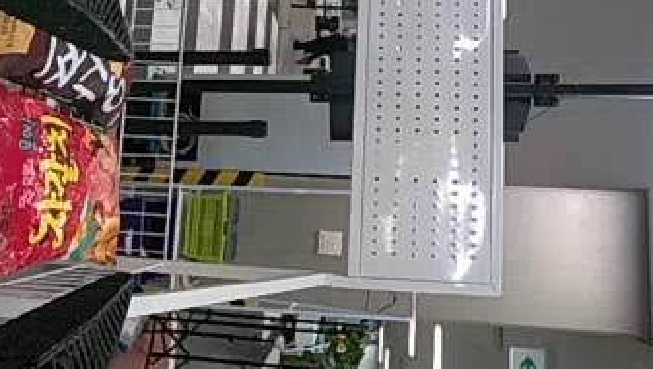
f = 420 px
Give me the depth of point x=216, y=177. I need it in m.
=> 2.26 m
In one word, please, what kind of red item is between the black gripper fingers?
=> Bag
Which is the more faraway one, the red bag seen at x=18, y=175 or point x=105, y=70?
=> point x=105, y=70
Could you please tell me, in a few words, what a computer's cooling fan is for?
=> Keeping its parts from overheating
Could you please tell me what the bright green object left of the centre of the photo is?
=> It looks like a green plastic crate.
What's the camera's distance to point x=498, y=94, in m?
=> 0.57 m
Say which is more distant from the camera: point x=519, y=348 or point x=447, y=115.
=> point x=519, y=348
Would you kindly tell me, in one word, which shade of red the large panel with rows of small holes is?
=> White
